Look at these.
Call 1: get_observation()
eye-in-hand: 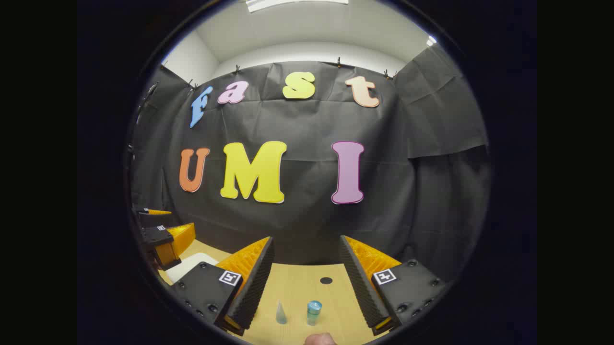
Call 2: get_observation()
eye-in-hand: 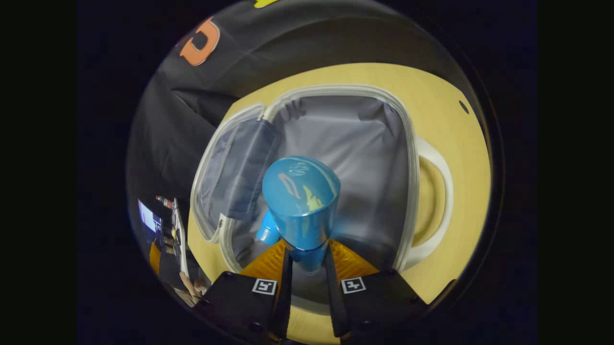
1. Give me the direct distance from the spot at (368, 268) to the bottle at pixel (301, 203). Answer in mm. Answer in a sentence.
The distance of the spot at (368, 268) from the bottle at pixel (301, 203) is about 71 mm.
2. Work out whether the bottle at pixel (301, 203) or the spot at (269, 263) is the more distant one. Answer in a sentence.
Of the two, the bottle at pixel (301, 203) and the spot at (269, 263), the farther is the spot at (269, 263).
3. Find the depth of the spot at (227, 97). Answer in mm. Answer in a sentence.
The range from the camera to the spot at (227, 97) is 503 mm.
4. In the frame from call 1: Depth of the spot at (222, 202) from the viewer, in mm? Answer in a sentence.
The spot at (222, 202) lies at roughly 733 mm from the camera.
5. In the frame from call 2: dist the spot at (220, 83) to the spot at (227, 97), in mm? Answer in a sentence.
The segment joining the spot at (220, 83) and the spot at (227, 97) has a length of 86 mm.
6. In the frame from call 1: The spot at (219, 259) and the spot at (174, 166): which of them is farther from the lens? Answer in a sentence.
Checking the spot at (219, 259) against the spot at (174, 166), the farther from the camera turns out to be the spot at (174, 166).
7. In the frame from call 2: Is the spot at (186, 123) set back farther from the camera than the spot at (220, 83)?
yes
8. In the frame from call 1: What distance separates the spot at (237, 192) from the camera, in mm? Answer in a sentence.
The camera is separated from the spot at (237, 192) by 738 mm.
